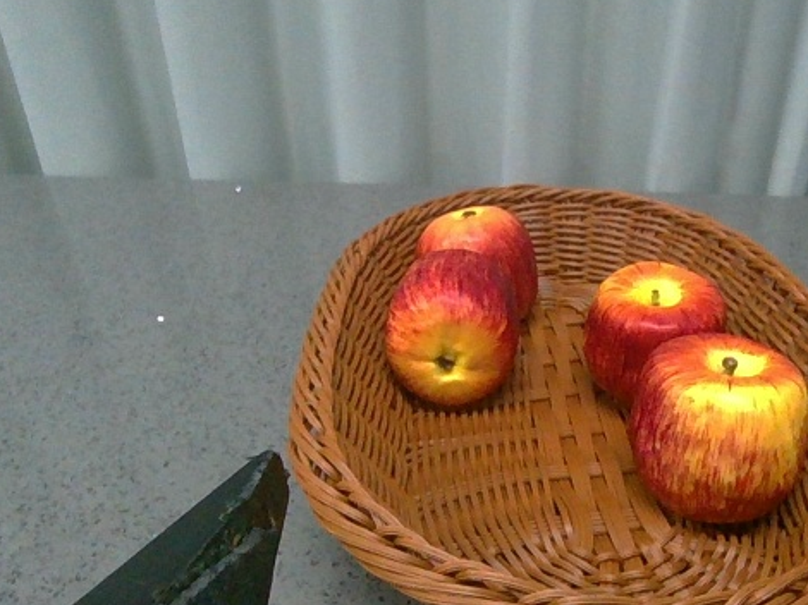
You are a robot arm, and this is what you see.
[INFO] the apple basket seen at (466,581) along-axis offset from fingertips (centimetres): 4.9
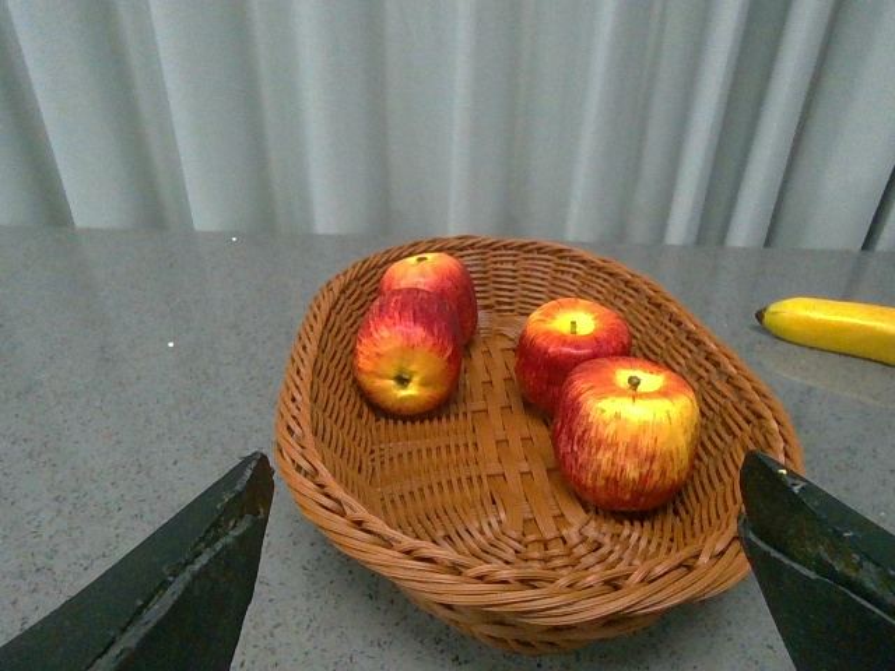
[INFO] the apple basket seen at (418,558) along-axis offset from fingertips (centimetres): 4.9
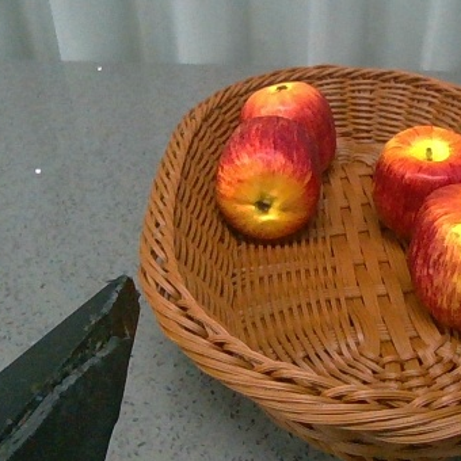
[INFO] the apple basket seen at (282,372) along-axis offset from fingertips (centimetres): 5.0
